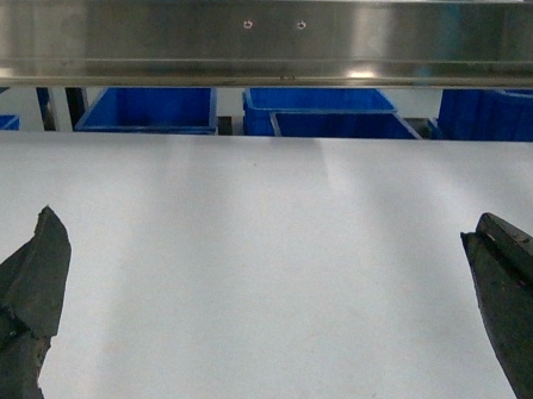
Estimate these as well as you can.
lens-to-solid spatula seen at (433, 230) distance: solid spatula not visible
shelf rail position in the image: (194, 36)
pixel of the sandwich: no sandwich in this image
